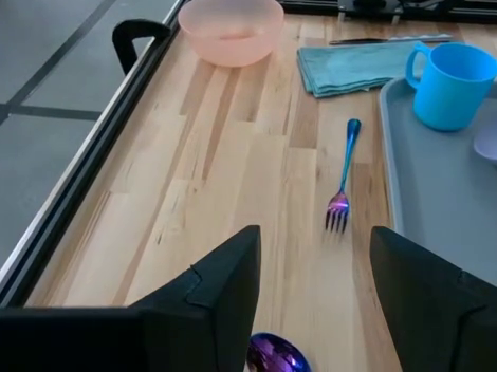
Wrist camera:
Prompt: What move in the plane normal to the approach direction makes the tool tip face the handle at x=422, y=49 head-on, in millimetres?
Response: right by 170 millimetres and up by 71 millimetres

Prompt: What move in the plane normal to the approach direction makes the tool tip face the blue cup at x=453, y=86 head-on, in millimetres?
Response: right by 192 millimetres and up by 26 millimetres

Prompt: The handle at x=422, y=49 — depth, in millimetres?
Response: 468 millimetres

Prompt: Would the gripper still be short of the blue cup at x=453, y=86 after advancing 100 millimetres in the direction it points? Answer yes or no.
Response: yes

